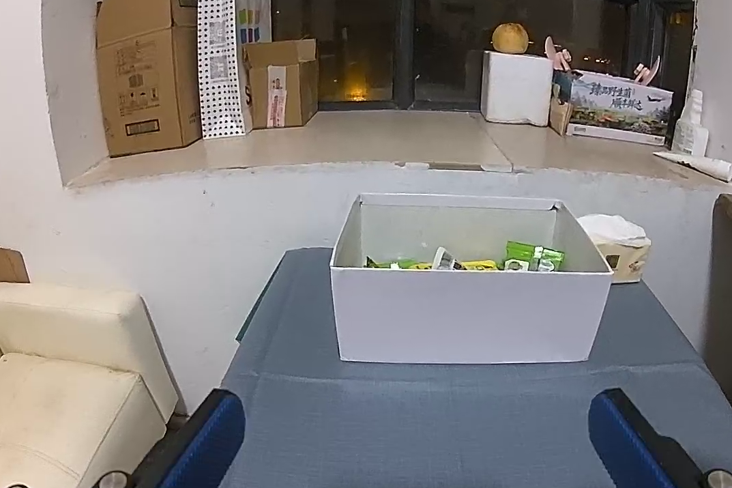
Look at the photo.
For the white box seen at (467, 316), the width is 28 cm.
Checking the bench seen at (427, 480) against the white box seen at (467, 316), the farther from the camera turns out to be the white box.
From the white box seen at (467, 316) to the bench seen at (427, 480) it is 17 cm.
